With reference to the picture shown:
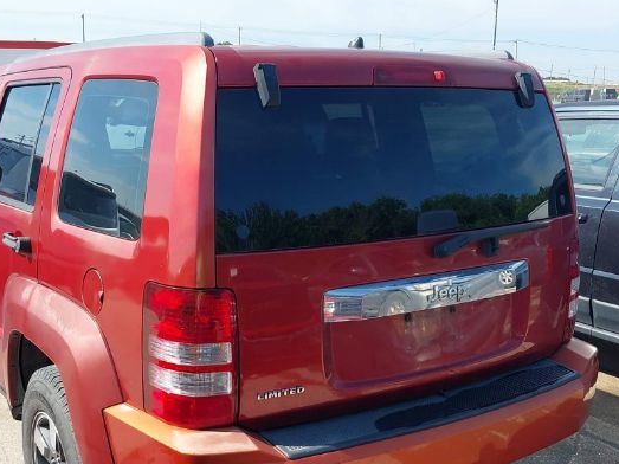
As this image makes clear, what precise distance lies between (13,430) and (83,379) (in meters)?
2.11

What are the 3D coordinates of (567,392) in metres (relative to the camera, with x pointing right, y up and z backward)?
(0.99, -0.62, -2.91)

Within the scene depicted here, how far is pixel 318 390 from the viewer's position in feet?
7.80

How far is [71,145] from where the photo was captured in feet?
9.28

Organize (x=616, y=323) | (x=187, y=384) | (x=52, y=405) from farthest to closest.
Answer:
(x=616, y=323), (x=52, y=405), (x=187, y=384)

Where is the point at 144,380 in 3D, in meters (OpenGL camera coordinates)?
(-0.51, -0.46, -2.29)

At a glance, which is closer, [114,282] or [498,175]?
[114,282]

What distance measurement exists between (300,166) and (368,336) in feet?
1.96

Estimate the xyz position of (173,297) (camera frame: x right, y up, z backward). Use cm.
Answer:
(-40, -19, -220)

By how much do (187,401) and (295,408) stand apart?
35 centimetres

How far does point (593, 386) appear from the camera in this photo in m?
3.12

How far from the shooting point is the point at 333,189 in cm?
243

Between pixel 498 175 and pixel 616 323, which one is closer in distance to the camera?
pixel 498 175

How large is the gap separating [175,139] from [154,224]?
0.87 feet

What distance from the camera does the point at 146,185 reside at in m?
2.35

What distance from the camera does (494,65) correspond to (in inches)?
118

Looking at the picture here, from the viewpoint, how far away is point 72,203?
274 cm

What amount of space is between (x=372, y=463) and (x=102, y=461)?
881 mm

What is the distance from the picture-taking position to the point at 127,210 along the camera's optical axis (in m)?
2.43

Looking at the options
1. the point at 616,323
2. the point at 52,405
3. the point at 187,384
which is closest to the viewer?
the point at 187,384

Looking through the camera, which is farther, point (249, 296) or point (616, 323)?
point (616, 323)

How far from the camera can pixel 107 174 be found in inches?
102

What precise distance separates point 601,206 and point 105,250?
3.74 metres
